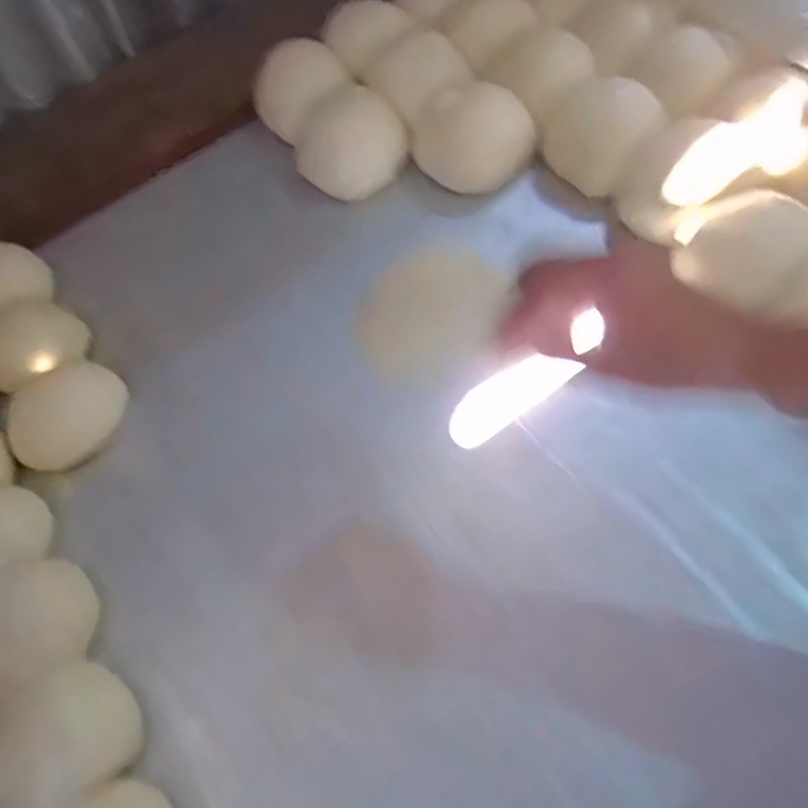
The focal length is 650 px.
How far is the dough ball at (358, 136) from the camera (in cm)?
71.5
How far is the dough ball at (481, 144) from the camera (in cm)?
67.2
